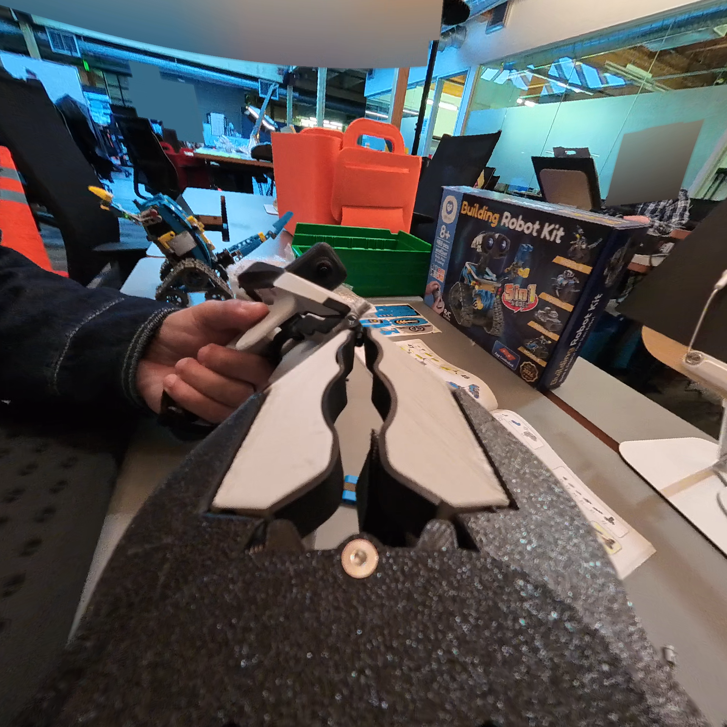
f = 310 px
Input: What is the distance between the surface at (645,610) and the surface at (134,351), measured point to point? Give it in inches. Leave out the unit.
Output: 16.8
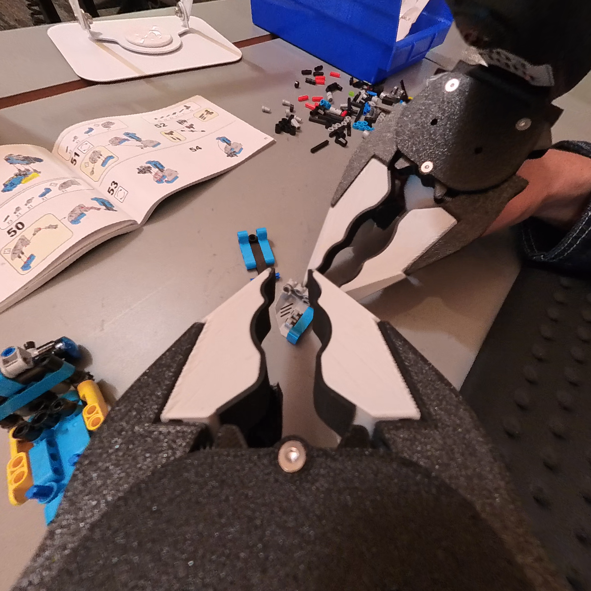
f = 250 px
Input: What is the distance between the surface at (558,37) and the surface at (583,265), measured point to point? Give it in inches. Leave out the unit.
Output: 8.4
